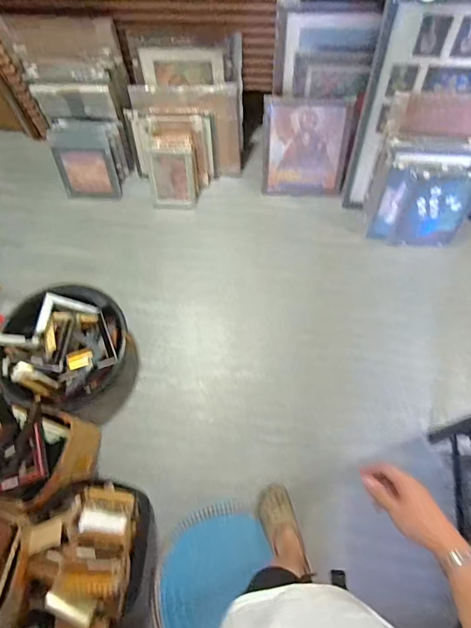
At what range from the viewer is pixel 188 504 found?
4.424ft

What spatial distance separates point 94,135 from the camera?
5.635 feet

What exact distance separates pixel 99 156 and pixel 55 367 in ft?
3.053

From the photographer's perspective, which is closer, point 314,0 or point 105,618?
point 105,618

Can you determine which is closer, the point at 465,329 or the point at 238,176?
the point at 465,329

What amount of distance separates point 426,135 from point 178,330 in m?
1.126

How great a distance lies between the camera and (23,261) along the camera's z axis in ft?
6.091

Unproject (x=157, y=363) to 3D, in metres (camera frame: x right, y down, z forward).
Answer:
(-0.290, 0.185, 1.524)

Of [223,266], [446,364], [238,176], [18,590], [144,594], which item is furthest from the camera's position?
[238,176]

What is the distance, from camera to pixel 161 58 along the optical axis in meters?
1.633

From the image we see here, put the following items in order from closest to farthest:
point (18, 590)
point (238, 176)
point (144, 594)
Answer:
point (18, 590)
point (144, 594)
point (238, 176)

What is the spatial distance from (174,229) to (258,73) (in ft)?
2.267

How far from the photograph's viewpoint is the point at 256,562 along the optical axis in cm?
128.3

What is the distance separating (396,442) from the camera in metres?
1.417

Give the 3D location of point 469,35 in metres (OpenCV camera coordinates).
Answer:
(0.708, -0.843, 1.237)

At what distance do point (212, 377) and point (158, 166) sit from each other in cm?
90.2

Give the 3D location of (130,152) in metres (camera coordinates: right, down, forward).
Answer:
(-0.468, -0.720, 1.828)

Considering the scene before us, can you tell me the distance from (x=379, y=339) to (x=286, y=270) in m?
0.447

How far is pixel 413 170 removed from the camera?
58.03 inches

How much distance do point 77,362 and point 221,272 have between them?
0.635m

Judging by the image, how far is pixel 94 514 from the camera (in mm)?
1105

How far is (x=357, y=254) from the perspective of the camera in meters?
1.788

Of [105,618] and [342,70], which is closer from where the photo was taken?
[105,618]
